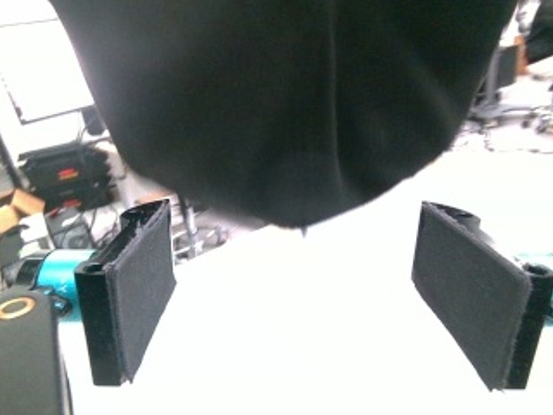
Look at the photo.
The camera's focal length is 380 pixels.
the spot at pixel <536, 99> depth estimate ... 3.63 m.
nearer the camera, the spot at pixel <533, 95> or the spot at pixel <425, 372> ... The spot at pixel <425, 372>.
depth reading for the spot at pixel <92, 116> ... 1.70 m.
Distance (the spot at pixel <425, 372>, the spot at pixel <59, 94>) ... 1.67 m.
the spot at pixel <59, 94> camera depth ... 1.50 m.
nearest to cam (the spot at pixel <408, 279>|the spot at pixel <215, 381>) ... The spot at pixel <215, 381>.
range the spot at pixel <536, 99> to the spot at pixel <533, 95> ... 0.09 m.
